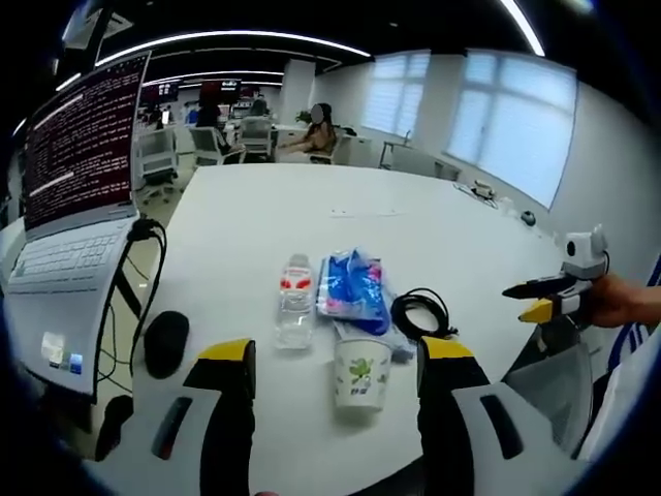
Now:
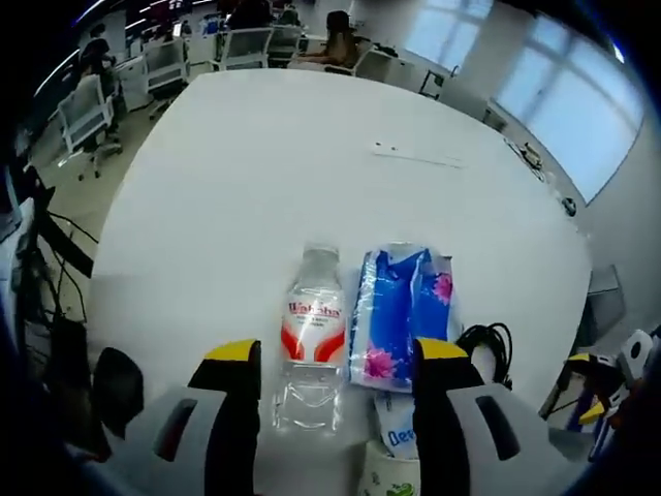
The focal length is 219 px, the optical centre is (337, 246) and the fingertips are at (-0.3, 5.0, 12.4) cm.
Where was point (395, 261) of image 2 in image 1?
[339, 261]
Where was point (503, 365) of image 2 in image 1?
[443, 318]
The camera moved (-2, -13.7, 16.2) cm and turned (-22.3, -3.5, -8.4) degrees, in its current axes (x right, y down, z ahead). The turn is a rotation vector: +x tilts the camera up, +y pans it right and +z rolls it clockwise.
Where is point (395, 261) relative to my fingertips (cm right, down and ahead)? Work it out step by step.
Match in image 1: (339, 261)
Lens distortion: small
Without the rotation = (339, 261) rotated by (22.3, 3.5, 8.4) degrees = (357, 175)
Shift in y = 175 - 261 = -86 px
Pixels from centre = 175 - 246 = -71 px
Depth = (focal length * move down - pixels from centre * move ahead) / shift = (219 * (-13.7) - (-71) * 16.2) / (-86) = (-3000.3 - (-1150.2)) / (-86) = -1850.1 / (-86) = 21.5 cm
Right of the camera = (x - centre x) * depth / focal length = (395 - 337) * 21.5 / 219 = 5.7 cm
Down from the camera = (y - centre y) * depth / focal length = (261 - 246) * 21.5 / 219 = 1.5 cm
From the fingertips = (right, down, depth) - fingertips = (5.7, 1.5, 21.5) - (-0.3, 5.0, 12.4) = (6.0, -3.5, 9.1) cm
Would the fingertips close on that exact spot? no
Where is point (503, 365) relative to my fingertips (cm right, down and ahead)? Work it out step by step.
Match in image 1: (443, 318)
Lens distortion: too large to triangulate
Estimated depth ~ 19.1 cm
Right of the camera ~ 21.8 cm
Down from the camera ~ 15.5 cm
From the fingertips = (right, down, depth) - fingertips = (21.8, 15.5, 19.1) - (-0.3, 5.0, 12.4) = (22.1, 10.5, 6.7) cm
Would the fingertips close on that exact spot? no
